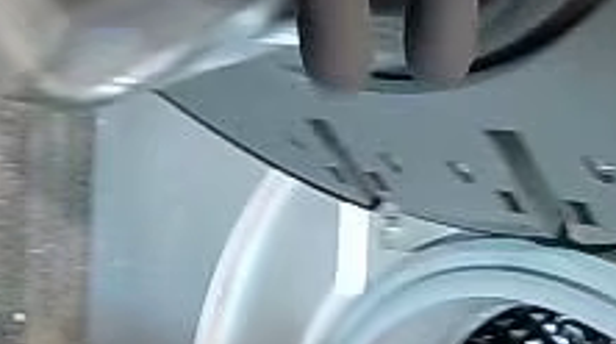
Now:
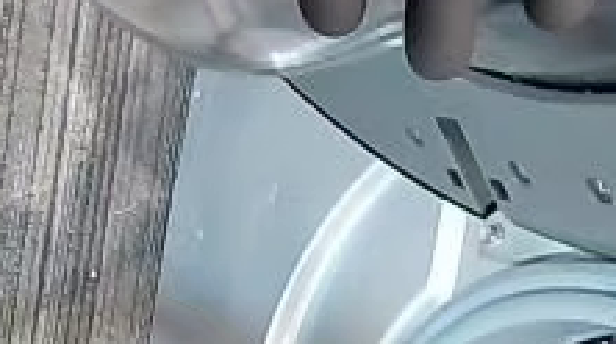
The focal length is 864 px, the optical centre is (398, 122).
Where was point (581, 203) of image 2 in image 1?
[448, 185]
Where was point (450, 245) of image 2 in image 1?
[355, 241]
